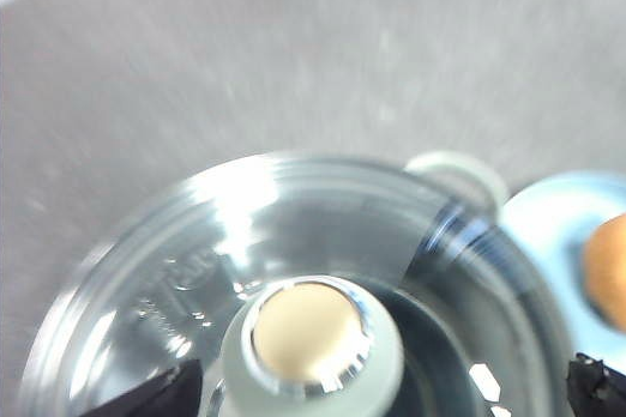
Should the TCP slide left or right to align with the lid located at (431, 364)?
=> right
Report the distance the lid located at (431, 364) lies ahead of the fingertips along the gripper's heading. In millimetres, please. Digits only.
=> 188
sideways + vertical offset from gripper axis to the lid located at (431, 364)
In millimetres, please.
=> right: 28 / down: 110
